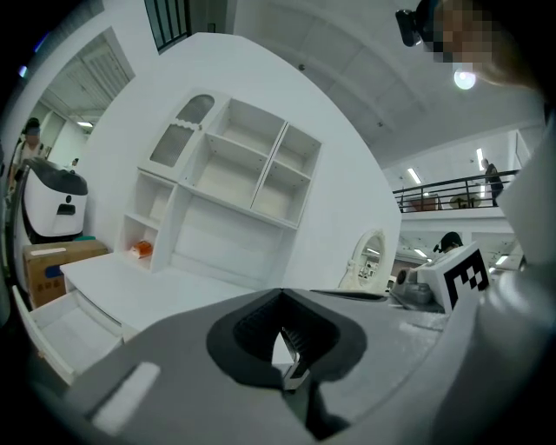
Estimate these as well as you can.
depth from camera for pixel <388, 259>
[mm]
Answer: Maybe 1360 millimeters.
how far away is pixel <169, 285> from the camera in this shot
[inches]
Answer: That's 19.8 inches.
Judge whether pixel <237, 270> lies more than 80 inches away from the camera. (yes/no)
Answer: no
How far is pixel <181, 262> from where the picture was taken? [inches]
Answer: Looks like 28.9 inches.
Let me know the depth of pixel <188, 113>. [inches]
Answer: Around 21.3 inches.
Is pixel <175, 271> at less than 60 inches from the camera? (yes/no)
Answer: yes
